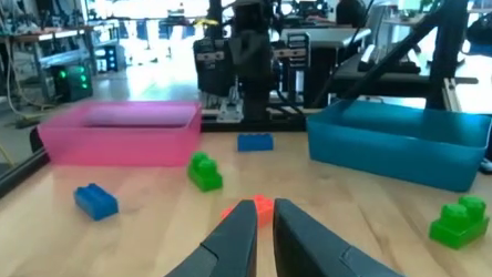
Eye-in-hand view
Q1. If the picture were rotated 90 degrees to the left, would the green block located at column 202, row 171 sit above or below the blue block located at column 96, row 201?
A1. Above.

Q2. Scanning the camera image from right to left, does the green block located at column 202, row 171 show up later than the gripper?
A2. Yes.

